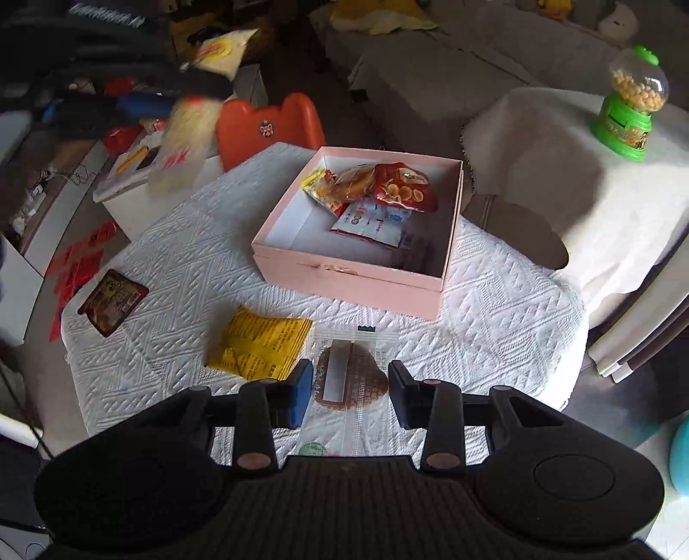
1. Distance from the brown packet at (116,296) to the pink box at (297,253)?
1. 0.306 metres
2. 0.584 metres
1. 0.306 metres
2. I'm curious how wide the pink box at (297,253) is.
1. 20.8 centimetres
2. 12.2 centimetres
1. 20.8 centimetres
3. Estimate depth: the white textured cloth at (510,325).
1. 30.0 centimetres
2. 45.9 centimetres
1. 30.0 centimetres
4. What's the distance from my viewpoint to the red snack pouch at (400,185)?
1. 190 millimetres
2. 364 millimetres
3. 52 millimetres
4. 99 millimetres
2. 364 millimetres
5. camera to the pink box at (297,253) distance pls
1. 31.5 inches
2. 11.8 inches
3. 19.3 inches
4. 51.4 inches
2. 11.8 inches
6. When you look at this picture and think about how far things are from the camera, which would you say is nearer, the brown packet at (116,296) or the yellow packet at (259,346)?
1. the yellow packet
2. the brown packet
1. the yellow packet
